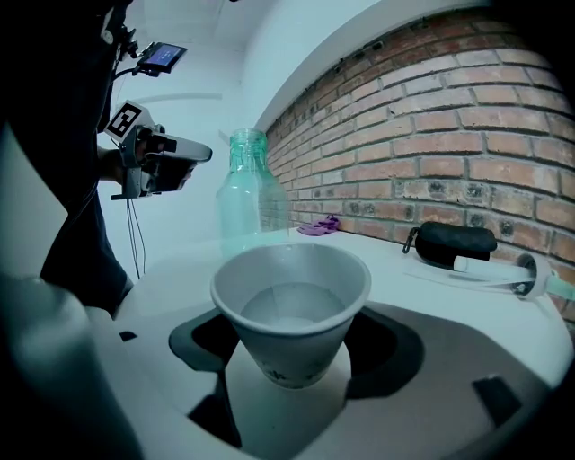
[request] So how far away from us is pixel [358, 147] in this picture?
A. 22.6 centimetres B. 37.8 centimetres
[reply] B
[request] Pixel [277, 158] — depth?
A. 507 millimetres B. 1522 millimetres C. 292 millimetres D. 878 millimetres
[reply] D
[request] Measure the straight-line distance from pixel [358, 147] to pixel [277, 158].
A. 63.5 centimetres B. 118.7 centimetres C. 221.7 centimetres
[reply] A
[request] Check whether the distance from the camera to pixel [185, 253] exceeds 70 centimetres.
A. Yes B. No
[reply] B
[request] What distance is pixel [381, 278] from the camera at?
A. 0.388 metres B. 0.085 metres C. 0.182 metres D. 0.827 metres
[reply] C
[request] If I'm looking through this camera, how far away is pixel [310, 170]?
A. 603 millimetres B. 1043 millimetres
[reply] A
